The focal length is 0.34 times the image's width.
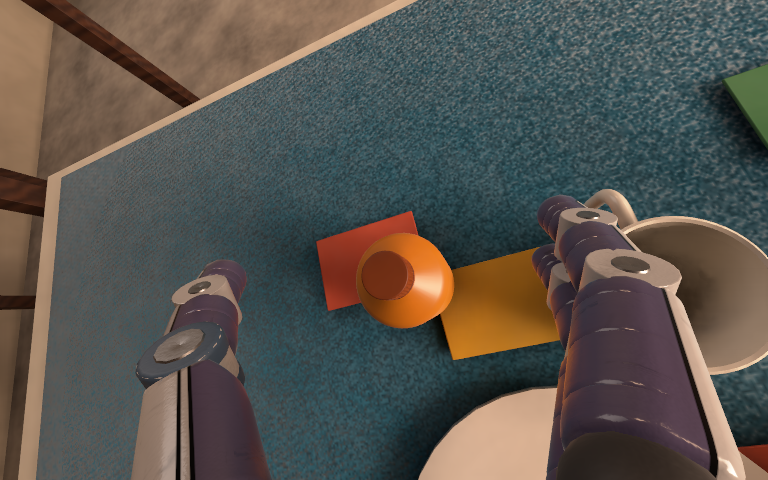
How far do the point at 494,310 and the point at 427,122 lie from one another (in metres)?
0.242

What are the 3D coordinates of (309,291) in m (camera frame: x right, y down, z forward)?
(-0.096, 0.067, 0.362)

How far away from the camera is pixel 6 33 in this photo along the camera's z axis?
212.1 centimetres

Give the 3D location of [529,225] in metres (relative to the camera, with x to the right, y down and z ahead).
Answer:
(0.157, -0.016, 0.302)

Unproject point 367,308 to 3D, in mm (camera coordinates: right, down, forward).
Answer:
(-14, 57, 232)

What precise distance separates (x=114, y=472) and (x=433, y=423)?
0.465m

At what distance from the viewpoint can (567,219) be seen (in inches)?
3.74

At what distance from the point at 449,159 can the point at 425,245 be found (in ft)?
0.528

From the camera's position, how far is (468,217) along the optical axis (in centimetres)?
32.2

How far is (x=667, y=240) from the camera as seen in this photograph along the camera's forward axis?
0.220 metres

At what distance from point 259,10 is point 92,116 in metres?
1.444

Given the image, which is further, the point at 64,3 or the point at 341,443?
the point at 64,3

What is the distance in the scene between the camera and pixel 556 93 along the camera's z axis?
0.320 metres

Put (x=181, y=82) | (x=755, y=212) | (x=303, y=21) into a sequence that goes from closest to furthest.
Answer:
(x=755, y=212)
(x=303, y=21)
(x=181, y=82)

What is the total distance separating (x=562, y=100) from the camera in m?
0.317

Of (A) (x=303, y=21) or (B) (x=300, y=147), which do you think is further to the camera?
(A) (x=303, y=21)

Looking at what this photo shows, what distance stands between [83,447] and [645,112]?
85.7 cm

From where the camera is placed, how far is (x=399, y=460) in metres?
0.294

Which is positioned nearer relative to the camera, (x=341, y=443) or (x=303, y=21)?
(x=341, y=443)

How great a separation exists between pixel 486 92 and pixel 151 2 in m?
2.949

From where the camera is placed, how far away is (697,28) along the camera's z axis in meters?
0.292

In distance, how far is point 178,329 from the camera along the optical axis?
0.082 metres

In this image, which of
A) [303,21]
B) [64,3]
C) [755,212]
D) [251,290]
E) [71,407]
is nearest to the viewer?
[755,212]
